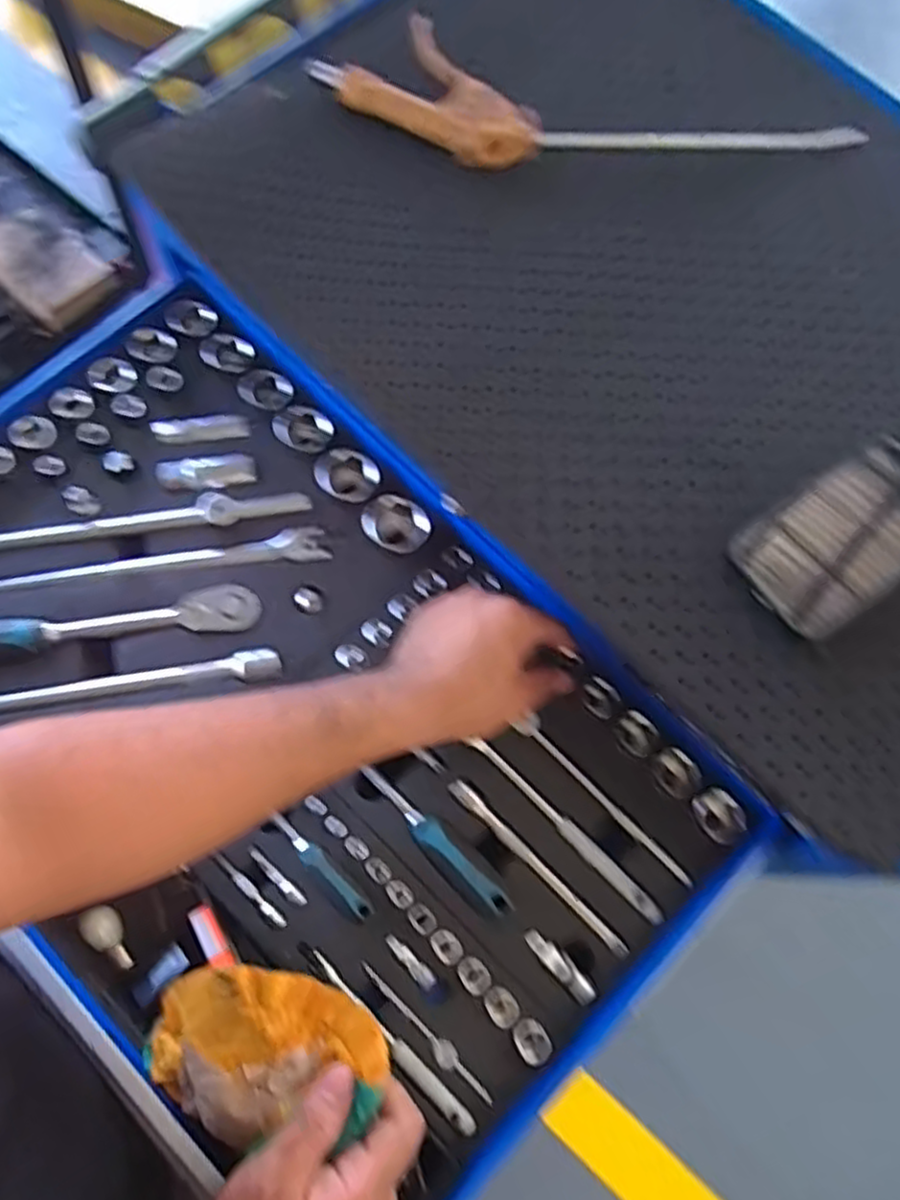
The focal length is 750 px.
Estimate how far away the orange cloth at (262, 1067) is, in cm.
40.7
